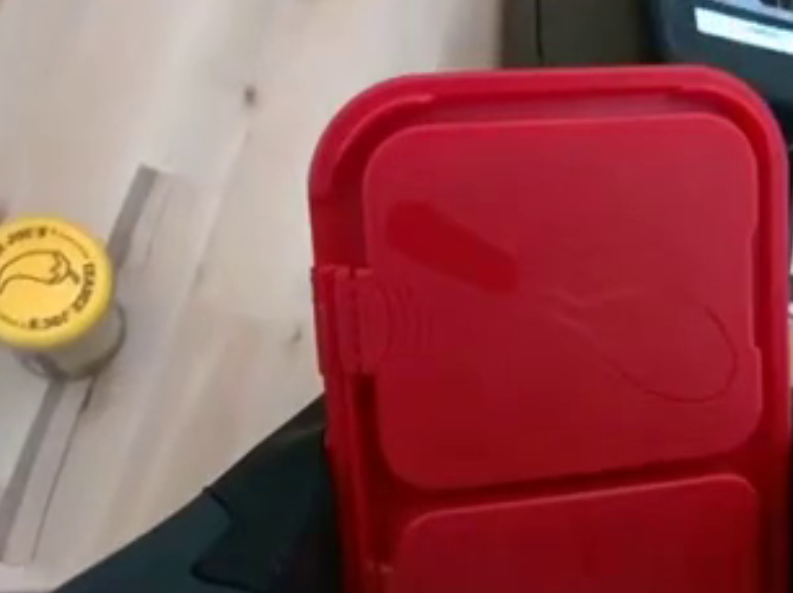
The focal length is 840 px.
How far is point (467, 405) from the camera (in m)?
0.080
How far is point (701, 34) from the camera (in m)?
0.370
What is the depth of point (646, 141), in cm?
8.0
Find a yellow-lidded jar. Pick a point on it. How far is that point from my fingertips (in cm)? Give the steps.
Where the fingertips would meet: at (563, 425), depth ≈ 10.9 cm
Yellow-lidded jar: at (42, 270), depth ≈ 30.0 cm
Ahead = object depth − fingertip depth = 30.0 − 10.9 = 19.1 cm
Right of the fingertips ≈ -16.8 cm
Down from the fingertips ≈ -2.3 cm
Total distance = √(ahead² + right² + down²) = √(19.1² + (-16.8)² + (-2.3)²) = 25.5 cm
